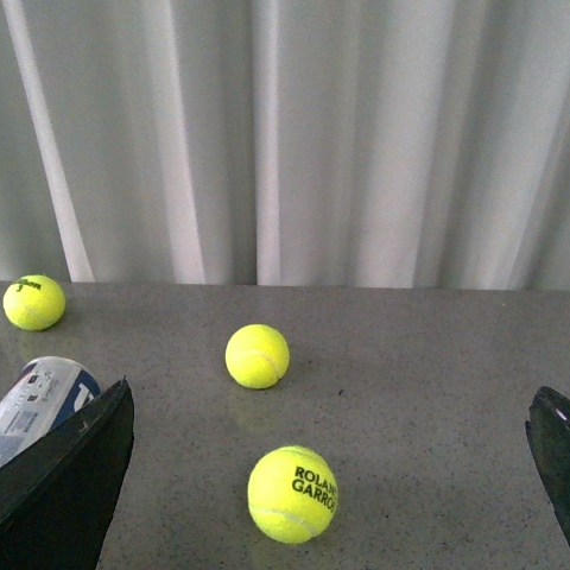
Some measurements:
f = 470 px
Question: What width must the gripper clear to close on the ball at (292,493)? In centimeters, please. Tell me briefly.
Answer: In reality, the ball at (292,493) is 6.6 cm wide.

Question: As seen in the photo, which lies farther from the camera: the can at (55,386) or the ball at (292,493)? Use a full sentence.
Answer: Given the can at (55,386) and the ball at (292,493), the farther one from the lens is the can.

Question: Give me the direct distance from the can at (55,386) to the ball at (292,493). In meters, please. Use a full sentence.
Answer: In the real scene, the can at (55,386) and the ball at (292,493) are separated by 0.224 m, point to point.

